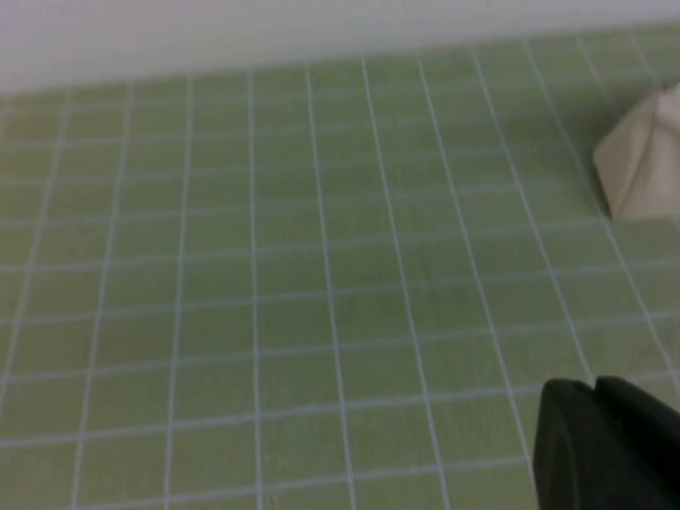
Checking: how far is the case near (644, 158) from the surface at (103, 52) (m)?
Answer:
0.429 meters.
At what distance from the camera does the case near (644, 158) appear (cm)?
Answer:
39.9 centimeters.
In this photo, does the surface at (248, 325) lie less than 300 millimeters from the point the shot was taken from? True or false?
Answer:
False.
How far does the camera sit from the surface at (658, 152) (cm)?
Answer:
39.2 centimeters.
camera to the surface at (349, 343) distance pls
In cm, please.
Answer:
39.5 centimeters.
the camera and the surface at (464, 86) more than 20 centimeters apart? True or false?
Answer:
True.
